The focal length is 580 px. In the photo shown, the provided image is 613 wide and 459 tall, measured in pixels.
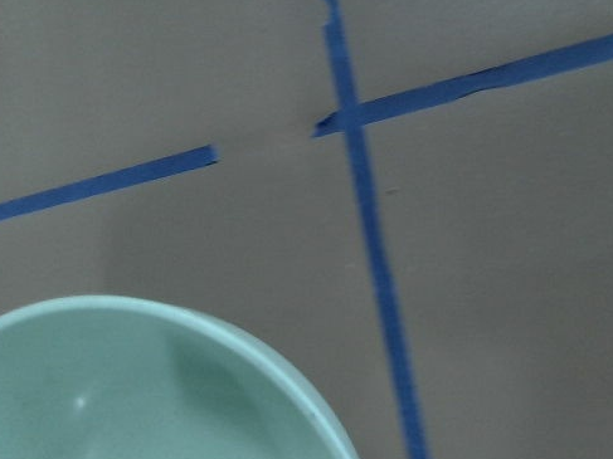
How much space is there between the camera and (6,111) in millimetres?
341

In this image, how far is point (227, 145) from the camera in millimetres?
289

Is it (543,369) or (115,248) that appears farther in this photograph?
(115,248)

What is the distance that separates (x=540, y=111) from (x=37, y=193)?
266 millimetres

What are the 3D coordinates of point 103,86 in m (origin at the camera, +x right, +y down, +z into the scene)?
(-0.108, -0.077, 0.316)

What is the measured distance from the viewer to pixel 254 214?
0.283 meters

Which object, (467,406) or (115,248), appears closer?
(467,406)

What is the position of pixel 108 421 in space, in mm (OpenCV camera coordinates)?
(-69, 67, 204)

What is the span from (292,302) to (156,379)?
8.8 centimetres

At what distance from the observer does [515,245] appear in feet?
0.785

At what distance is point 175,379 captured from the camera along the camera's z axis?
20.0 centimetres

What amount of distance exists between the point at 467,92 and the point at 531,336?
106mm

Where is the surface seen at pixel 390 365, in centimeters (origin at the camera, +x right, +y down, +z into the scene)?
(3.8, 6.1, 25.7)

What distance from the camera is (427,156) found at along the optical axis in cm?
25.3

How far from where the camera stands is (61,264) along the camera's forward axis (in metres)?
0.324

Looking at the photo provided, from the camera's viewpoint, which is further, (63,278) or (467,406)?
(63,278)

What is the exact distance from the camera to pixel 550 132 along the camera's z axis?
0.235 meters

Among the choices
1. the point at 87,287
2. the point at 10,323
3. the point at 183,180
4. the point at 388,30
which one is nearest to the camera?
the point at 10,323

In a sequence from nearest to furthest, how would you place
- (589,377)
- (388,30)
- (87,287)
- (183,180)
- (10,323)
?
1. (10,323)
2. (589,377)
3. (388,30)
4. (183,180)
5. (87,287)

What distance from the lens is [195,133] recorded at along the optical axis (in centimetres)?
29.5

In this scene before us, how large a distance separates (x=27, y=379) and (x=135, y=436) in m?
0.041

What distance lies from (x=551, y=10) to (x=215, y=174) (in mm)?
168

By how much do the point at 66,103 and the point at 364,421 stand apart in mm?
231
